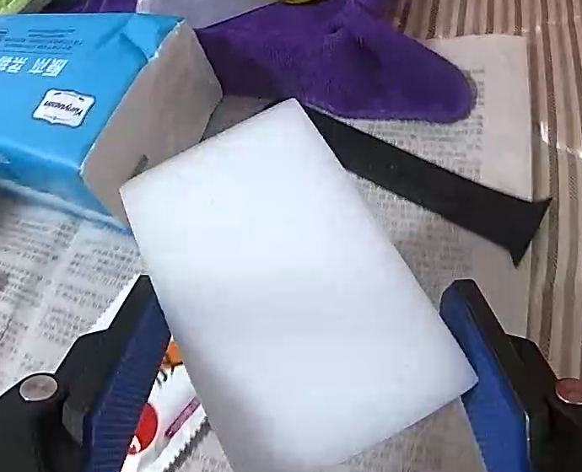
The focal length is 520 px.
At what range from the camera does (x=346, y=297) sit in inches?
4.30

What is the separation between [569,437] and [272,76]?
0.200 meters

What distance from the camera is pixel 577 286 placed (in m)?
0.172

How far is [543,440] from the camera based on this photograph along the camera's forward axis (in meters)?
0.069

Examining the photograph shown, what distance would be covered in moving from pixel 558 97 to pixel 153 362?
211mm

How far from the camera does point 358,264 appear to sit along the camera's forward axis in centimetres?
11.1

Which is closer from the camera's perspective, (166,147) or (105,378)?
(105,378)

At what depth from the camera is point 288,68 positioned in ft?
0.726

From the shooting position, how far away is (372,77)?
215 mm

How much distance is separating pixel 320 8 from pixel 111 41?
12.6cm

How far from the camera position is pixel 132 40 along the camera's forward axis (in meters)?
0.200

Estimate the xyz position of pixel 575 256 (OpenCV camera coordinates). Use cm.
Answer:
(10.8, 1.1, 17.8)

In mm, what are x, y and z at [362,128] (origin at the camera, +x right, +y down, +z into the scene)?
(32, -47, 226)

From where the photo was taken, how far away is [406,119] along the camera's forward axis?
0.727 feet

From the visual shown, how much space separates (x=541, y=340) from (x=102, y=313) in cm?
16.7

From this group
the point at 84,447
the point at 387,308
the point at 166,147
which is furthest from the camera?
the point at 166,147

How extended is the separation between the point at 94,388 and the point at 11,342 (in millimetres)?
155

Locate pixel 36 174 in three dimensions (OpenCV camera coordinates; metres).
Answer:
(-0.104, -0.022, 0.193)

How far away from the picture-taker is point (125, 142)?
191 mm

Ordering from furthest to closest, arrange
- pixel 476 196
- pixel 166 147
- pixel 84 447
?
pixel 166 147 > pixel 476 196 > pixel 84 447

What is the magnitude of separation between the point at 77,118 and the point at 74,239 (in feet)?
0.222

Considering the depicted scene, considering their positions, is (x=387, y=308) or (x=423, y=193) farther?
(x=423, y=193)

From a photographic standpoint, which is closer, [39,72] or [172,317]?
[172,317]
